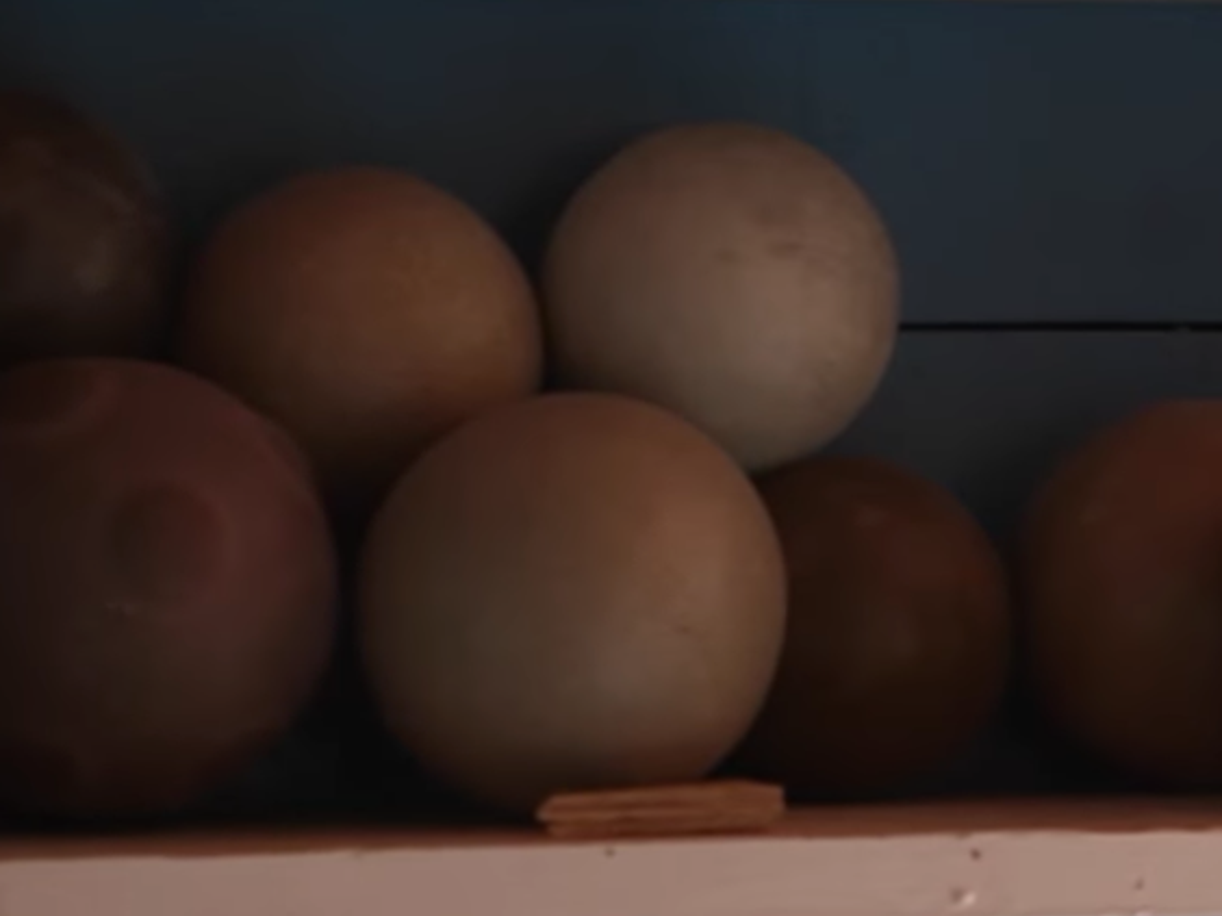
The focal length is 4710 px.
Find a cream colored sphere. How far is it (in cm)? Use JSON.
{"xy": [726, 287], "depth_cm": 104.5}
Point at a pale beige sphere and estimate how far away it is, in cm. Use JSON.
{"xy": [571, 604], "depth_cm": 97.9}
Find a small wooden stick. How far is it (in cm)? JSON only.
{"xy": [665, 812], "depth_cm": 97.3}
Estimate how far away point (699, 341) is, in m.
1.047
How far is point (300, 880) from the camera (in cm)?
95.4
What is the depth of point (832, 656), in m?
1.037
